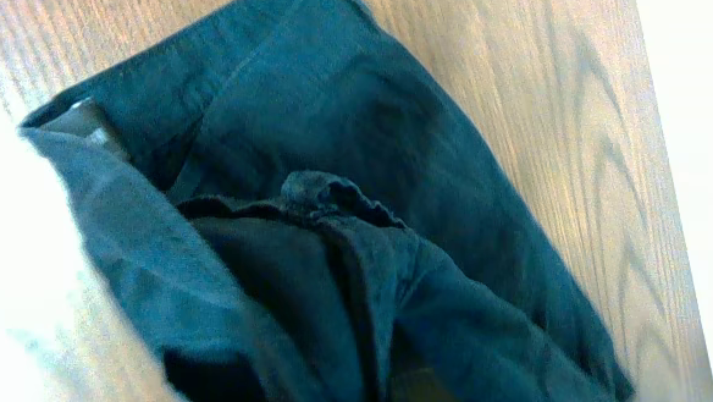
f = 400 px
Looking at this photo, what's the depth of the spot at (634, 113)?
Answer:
The distance from the camera to the spot at (634, 113) is 386mm.
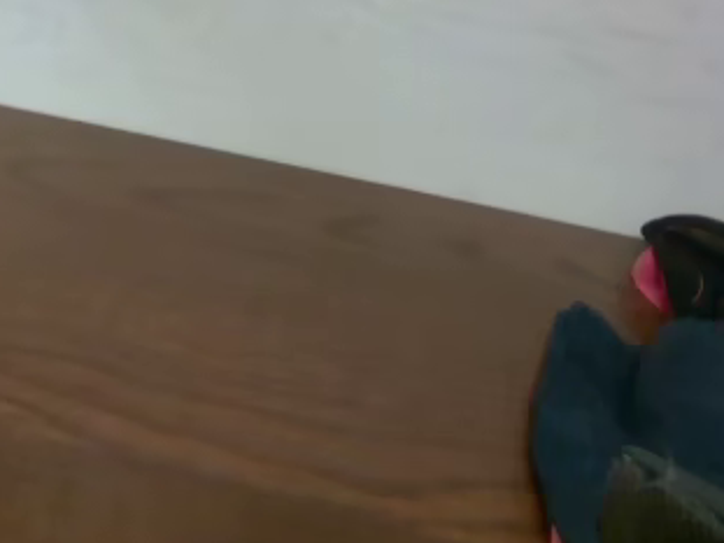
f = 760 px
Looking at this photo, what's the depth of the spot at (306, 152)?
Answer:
The distance from the camera to the spot at (306, 152) is 614mm.
